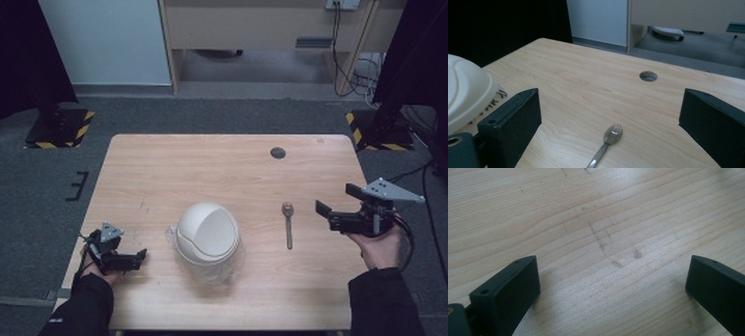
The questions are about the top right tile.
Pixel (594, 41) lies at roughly 183.6 cm from the camera.
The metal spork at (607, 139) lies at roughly 28.8 cm from the camera.
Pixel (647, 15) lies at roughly 137.6 cm from the camera.
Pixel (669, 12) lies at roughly 126.2 cm from the camera.
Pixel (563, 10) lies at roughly 152.6 cm from the camera.
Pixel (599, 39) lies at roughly 179.9 cm from the camera.
